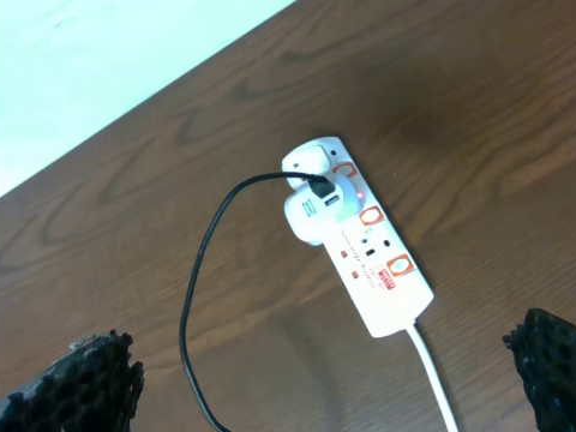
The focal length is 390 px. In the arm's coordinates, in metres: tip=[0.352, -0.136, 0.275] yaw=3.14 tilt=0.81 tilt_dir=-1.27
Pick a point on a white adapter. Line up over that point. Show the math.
White adapter: at (312, 209)
Spot straight below the gripper: (402, 352)
Error right in the image: about -0.065 m
Error up in the image: about 0.122 m
Image right, in the arm's axes = (cos(yaw), sin(yaw)) = (cos(3.14), sin(3.14)) = (-1.000, 0.002)
Image up, in the arm's axes = (-sin(yaw), cos(yaw)) = (-0.002, -1.000)
Move = error right * image right + error up * image up = -0.065 * (-1.000, 0.002) + 0.122 * (-0.002, -1.000) = (0.065, -0.122) m
Goal = tip + move = (0.352, -0.136) + (0.065, -0.122) = (0.417, -0.258) m
Length of the move = sqrt(0.065^2 + (-0.122)^2) = 0.138 m
Lined up before moving (within 0.02 m)? 0.138 >= 0.02, so no
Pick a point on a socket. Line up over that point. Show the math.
Socket: at (366, 257)
Spot straight below the gripper: (402, 352)
Error right in the image: about -0.024 m
Error up in the image: about 0.083 m
Image right, in the arm's axes = (cos(yaw), sin(yaw)) = (cos(3.14), sin(3.14)) = (-1.000, 0.002)
Image up, in the arm's axes = (-sin(yaw), cos(yaw)) = (-0.002, -1.000)
Move = error right * image right + error up * image up = -0.024 * (-1.000, 0.002) + 0.083 * (-0.002, -1.000) = (0.024, -0.083) m
Goal = tip + move = (0.352, -0.136) + (0.024, -0.083) = (0.376, -0.219) m
Length of the move = sqrt(0.024^2 + (-0.083)^2) = 0.086 m
Lined up before moving (within 0.02 m)? 0.086 >= 0.02, so no
